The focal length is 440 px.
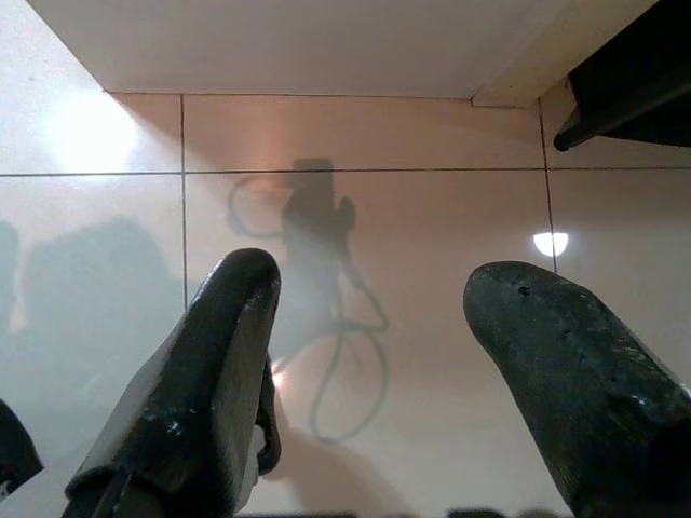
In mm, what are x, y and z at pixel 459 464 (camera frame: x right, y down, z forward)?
(163, 319, 662)

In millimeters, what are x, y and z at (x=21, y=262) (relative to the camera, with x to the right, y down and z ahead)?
(-455, 10, 588)

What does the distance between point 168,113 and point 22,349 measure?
0.383 m

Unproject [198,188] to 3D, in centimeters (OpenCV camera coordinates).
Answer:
(-22.4, -9.8, 62.9)

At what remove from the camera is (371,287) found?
660 millimetres

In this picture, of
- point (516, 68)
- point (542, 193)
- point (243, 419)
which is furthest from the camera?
point (542, 193)

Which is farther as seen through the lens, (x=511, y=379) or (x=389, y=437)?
(x=389, y=437)

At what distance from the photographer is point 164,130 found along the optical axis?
62.5cm

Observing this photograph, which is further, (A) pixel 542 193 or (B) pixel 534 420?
(A) pixel 542 193

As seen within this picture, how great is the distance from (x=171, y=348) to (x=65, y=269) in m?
0.648

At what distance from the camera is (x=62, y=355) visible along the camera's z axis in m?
0.590

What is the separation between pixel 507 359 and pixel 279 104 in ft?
2.078

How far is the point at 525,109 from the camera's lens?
0.726m

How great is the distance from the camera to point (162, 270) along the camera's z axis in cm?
61.5

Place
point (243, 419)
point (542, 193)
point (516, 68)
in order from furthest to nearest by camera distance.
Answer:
point (542, 193) > point (516, 68) > point (243, 419)

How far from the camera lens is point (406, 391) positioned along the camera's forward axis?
65.8 cm

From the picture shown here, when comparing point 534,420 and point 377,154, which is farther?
point 377,154

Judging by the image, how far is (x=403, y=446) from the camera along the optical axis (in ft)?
2.139

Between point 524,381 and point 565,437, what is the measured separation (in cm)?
1.4

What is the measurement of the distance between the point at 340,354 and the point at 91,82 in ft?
1.751

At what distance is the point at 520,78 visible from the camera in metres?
0.629

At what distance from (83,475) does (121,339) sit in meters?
0.622

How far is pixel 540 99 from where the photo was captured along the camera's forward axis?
73.2cm
